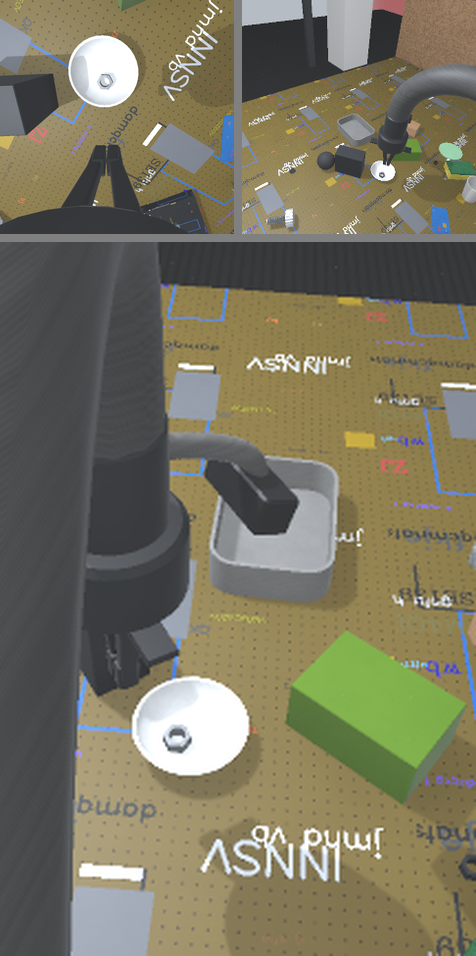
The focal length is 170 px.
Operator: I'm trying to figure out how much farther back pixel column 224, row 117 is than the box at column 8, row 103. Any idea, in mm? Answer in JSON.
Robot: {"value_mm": 105}
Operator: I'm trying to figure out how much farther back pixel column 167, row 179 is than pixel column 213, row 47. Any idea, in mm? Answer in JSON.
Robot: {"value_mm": 75}
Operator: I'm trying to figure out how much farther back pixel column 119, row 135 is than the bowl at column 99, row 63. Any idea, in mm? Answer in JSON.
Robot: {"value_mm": 41}
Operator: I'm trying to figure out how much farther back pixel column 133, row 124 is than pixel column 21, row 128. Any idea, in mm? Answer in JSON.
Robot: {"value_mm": 103}
